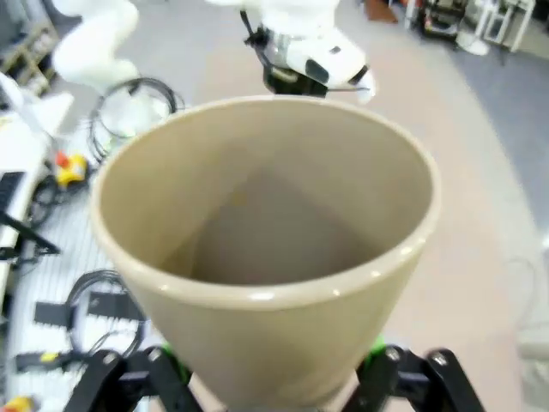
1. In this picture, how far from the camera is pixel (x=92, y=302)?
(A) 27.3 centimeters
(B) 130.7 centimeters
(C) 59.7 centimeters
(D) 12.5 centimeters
(C) 59.7 centimeters
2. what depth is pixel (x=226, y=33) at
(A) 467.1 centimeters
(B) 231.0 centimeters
(B) 231.0 centimeters
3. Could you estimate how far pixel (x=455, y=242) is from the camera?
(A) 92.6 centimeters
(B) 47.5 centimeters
(B) 47.5 centimeters
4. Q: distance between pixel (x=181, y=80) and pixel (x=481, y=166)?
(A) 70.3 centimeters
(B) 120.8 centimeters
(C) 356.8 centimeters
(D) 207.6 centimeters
(D) 207.6 centimeters
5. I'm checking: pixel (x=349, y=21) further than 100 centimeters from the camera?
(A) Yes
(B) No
(A) Yes
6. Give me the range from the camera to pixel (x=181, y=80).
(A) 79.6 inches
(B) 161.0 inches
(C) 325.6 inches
(A) 79.6 inches
